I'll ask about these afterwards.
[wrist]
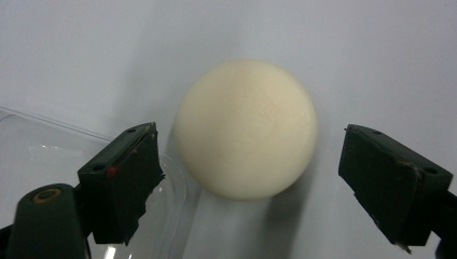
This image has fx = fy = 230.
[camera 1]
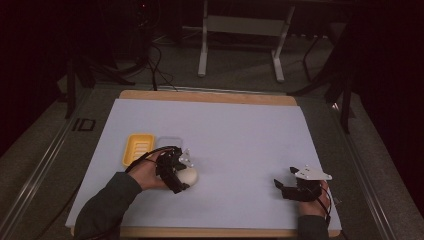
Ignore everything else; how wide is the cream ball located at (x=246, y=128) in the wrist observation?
0.061m.

